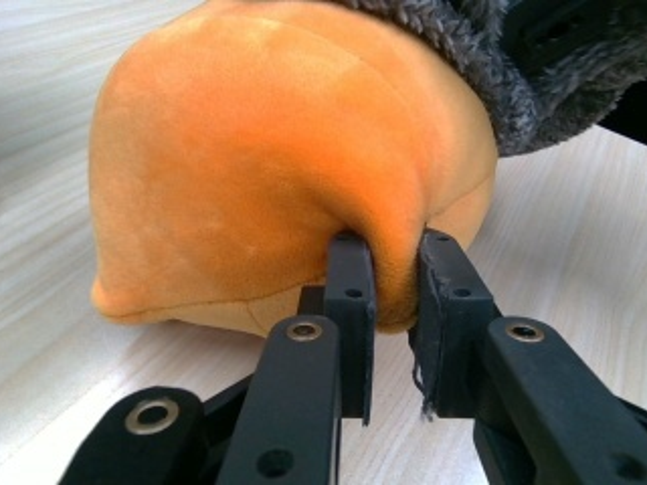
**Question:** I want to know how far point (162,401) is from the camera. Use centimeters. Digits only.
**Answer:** 6.1

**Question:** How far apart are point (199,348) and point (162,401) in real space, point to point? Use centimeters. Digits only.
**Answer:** 10.3

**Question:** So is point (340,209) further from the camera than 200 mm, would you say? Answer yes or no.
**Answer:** no

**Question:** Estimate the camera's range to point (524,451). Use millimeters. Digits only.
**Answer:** 63

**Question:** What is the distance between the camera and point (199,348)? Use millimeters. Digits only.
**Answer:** 160

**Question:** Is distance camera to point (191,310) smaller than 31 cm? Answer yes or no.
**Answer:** yes

